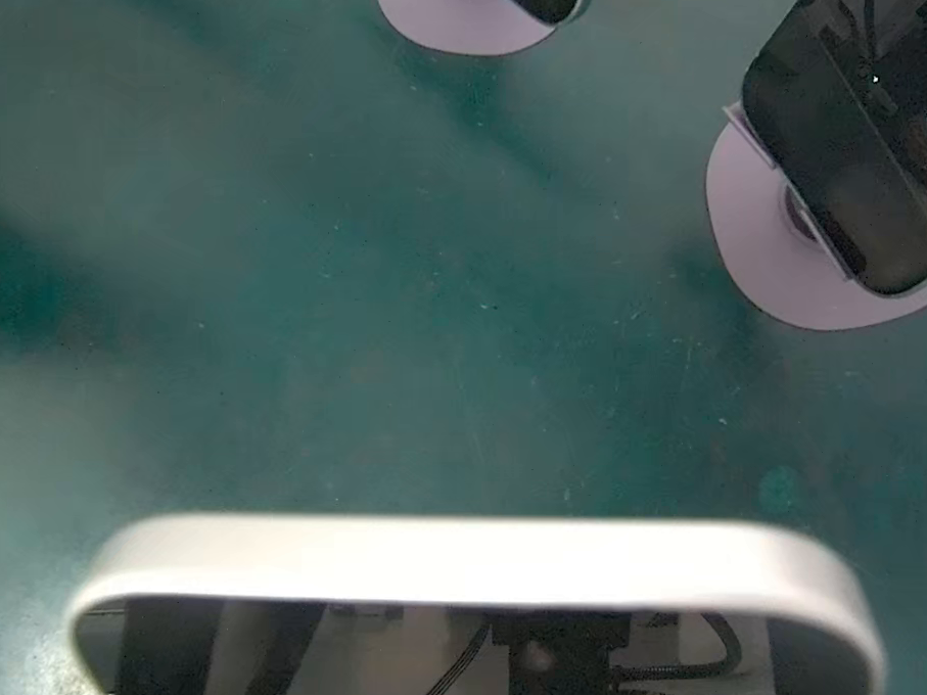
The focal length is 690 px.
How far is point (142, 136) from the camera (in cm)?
26.8
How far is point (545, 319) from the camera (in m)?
0.24
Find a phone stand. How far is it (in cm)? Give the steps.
Location: (788, 274)
Edges: (706, 177), (898, 317)
Span in pixels = sqrt((898 - 706)**2 + (317 - 177)**2) = 238 px
True span ~ 7.6 cm
Depth = focal length * true span / span in pixels = 690 * 7.6 / 238 = 22.0 cm
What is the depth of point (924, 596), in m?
0.21
